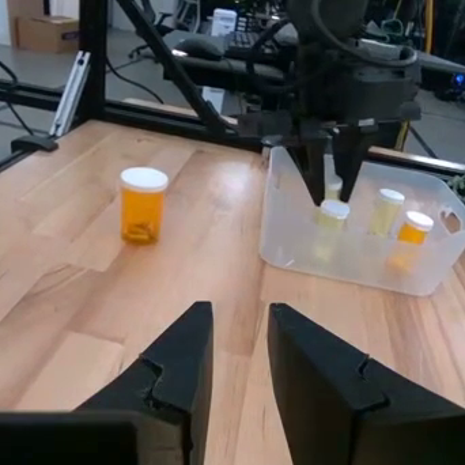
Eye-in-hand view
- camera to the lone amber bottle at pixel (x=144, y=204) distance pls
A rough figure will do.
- roughly 41 cm
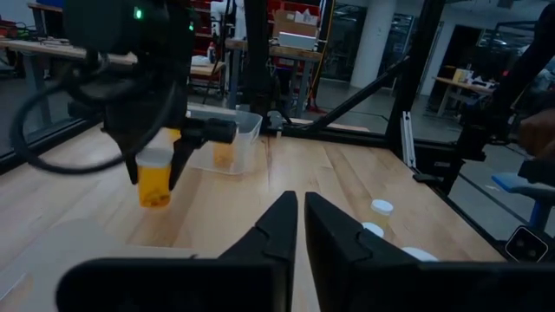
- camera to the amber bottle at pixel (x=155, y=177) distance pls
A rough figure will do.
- roughly 34 cm
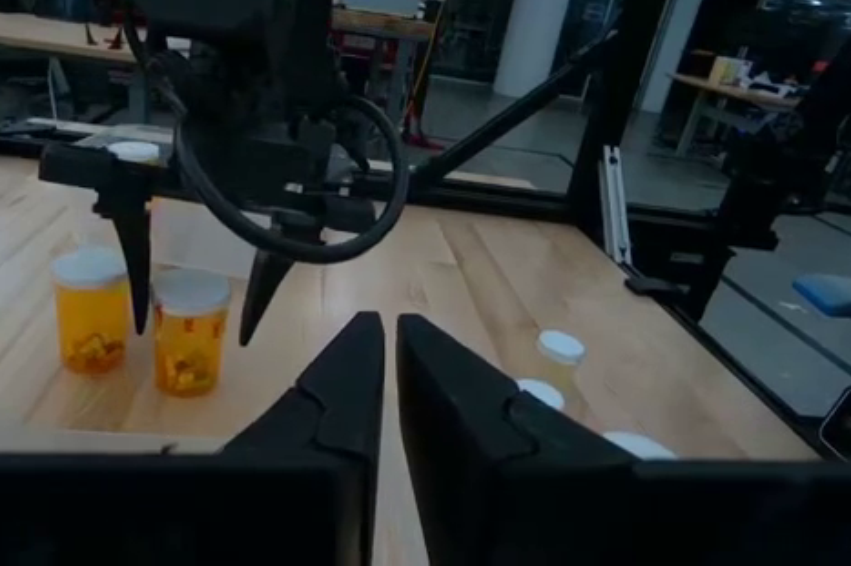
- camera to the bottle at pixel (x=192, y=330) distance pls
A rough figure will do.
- roughly 34 cm
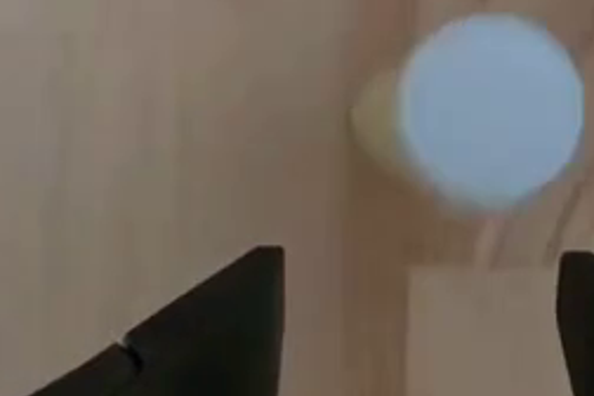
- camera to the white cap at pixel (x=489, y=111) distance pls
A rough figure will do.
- roughly 11 cm
